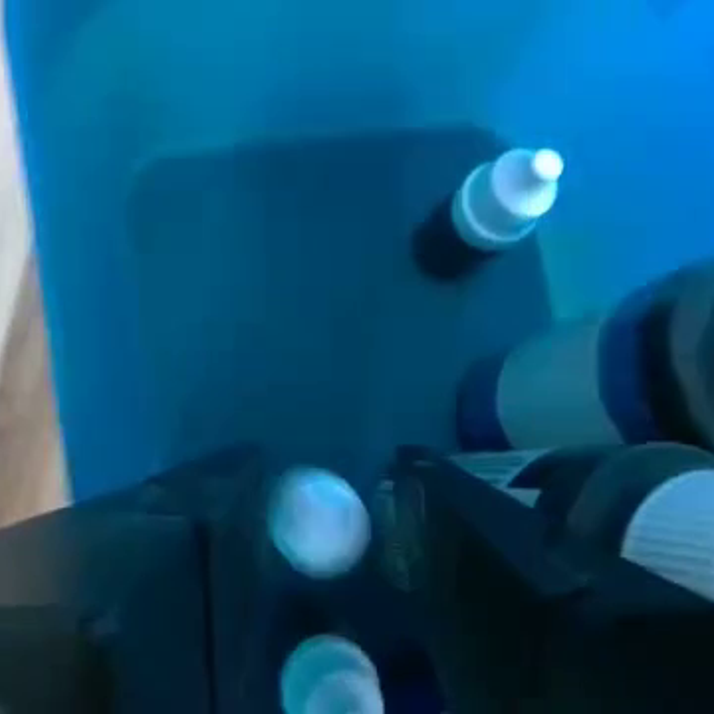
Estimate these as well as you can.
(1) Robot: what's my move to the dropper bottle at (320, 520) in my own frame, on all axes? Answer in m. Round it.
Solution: 0.00 m to the left, then 0.02 m down, then 0.01 m forward.
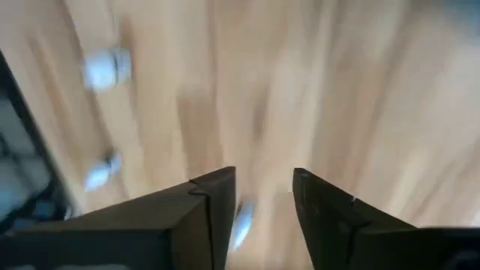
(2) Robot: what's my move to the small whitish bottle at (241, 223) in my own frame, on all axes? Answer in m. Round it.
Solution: 0.01 m to the left, then 0.16 m down, then 0.16 m forward.
